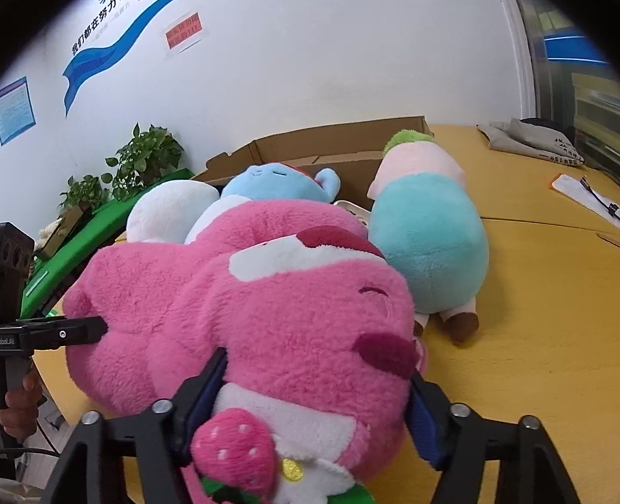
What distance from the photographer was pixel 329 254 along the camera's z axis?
113mm

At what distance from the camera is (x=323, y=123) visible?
104.2 centimetres

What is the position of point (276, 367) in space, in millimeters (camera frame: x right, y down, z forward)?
(-11, 38, 82)

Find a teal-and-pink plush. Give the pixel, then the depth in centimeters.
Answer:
[427,233], 15.2 centimeters

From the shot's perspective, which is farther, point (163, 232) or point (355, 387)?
point (163, 232)

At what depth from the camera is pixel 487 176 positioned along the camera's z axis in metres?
0.40

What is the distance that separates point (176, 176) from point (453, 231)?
1489 millimetres

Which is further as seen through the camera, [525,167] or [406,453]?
[525,167]

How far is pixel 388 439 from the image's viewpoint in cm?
7.6

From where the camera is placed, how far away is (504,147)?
1.675 ft

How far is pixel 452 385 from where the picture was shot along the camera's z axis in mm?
143

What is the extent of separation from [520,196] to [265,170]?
1.257ft

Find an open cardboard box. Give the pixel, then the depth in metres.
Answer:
[345, 142], 0.609 metres

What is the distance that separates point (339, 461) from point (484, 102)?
1155 mm

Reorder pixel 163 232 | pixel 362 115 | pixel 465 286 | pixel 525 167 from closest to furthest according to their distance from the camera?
pixel 465 286, pixel 163 232, pixel 525 167, pixel 362 115

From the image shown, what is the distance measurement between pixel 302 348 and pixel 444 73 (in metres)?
1.10

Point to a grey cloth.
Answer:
(535,142)

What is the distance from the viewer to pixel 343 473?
0.186ft

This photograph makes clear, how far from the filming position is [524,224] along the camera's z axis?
0.864ft

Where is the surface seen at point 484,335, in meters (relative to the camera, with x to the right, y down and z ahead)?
(0.134, 0.060, 0.165)
